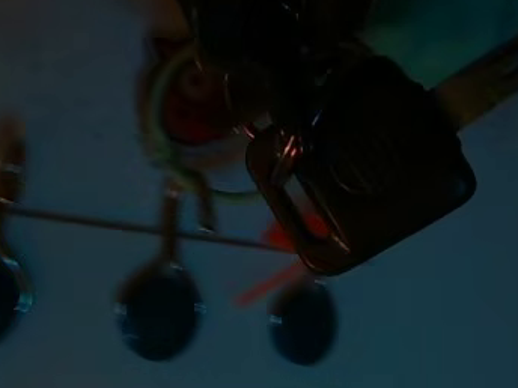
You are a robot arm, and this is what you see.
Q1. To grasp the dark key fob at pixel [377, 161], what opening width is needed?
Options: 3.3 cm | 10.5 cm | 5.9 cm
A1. 3.3 cm

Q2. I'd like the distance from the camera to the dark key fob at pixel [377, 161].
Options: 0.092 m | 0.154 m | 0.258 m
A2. 0.092 m

